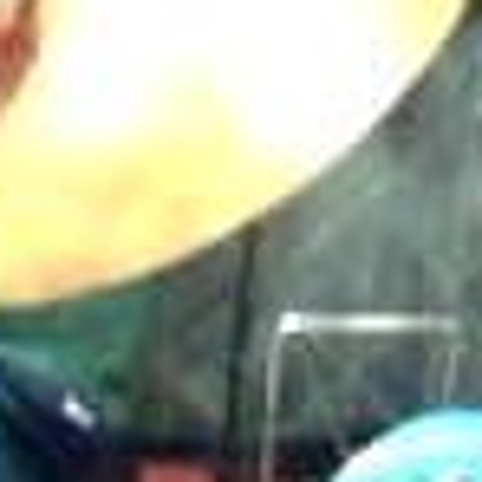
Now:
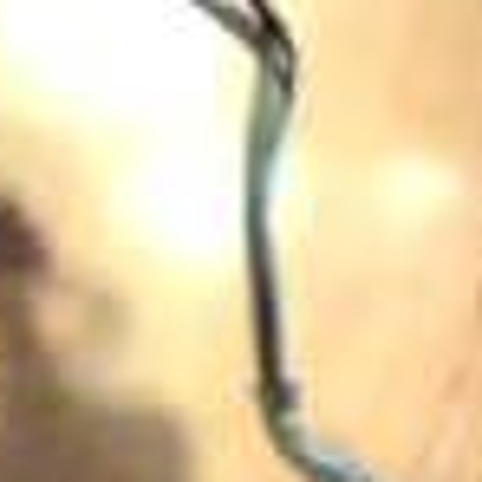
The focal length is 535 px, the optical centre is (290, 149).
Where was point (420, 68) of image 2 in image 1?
out of view
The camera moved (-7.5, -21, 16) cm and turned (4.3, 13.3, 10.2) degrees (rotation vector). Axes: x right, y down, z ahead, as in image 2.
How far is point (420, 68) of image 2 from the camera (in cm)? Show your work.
In image 1: out of view, so can't triangulate
Estimated depth ≈ 19.3 cm
